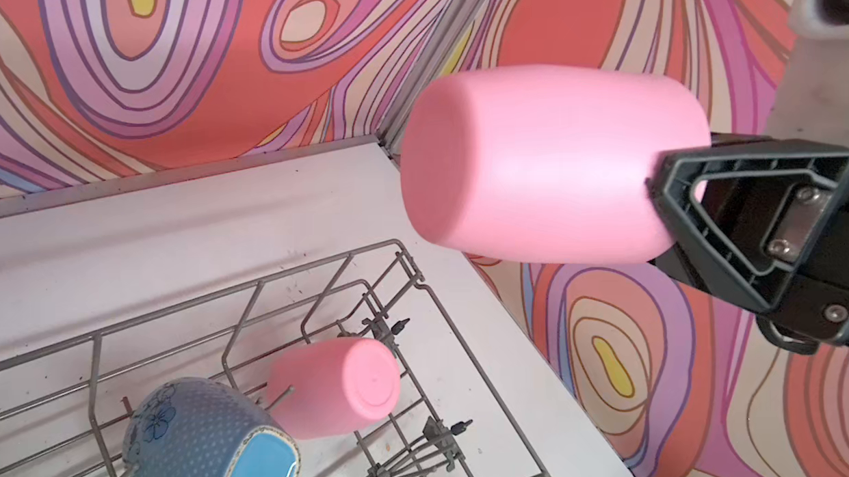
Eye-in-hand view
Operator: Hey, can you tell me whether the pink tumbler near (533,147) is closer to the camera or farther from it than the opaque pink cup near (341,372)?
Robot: closer
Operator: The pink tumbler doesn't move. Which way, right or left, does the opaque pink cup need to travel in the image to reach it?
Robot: right
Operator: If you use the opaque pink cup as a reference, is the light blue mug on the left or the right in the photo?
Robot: left
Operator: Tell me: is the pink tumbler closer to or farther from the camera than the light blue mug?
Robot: closer
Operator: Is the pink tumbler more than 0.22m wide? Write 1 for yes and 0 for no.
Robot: 0
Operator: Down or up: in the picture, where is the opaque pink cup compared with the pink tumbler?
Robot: down
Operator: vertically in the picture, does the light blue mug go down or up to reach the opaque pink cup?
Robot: up
